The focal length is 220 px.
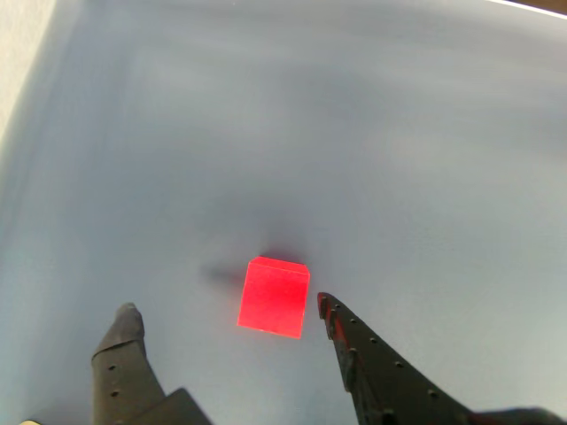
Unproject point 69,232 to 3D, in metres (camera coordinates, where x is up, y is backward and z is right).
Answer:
(-0.014, -0.149, -0.142)

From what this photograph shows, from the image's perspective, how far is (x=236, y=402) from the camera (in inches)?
5.64

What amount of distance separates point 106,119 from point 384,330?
0.801 ft

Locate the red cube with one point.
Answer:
(275, 297)

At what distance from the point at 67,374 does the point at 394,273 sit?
228 millimetres

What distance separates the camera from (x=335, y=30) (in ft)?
0.526

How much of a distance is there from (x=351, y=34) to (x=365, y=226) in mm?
142

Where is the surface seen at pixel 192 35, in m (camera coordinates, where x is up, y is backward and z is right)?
(0.130, -0.160, -0.062)

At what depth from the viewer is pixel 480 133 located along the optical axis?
0.520 ft

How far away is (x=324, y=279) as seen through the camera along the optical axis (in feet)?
0.493

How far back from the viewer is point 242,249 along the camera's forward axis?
150 mm

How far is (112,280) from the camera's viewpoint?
0.484 feet

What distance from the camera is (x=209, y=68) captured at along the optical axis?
159mm

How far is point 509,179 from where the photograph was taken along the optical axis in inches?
6.16

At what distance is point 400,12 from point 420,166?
4.58 inches
